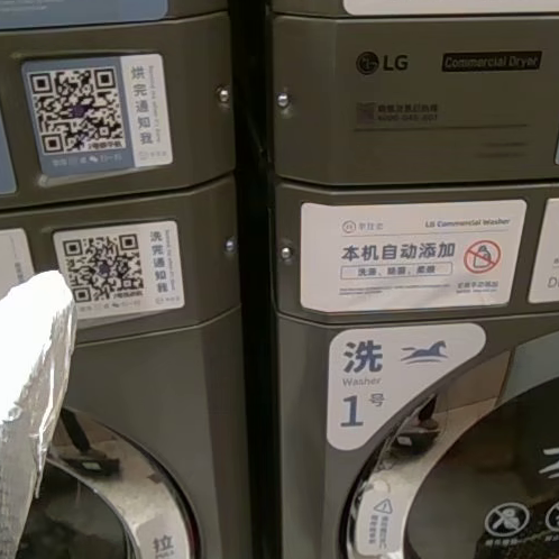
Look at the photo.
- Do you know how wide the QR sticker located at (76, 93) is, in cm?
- 6.4 centimetres.
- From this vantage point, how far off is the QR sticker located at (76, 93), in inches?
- 21.0 inches.
